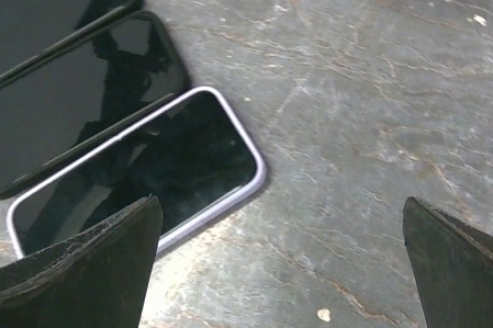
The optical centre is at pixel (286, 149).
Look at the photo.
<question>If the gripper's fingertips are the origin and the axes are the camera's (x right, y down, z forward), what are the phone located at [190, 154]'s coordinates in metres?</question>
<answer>[-0.055, -0.018, 0.106]</answer>
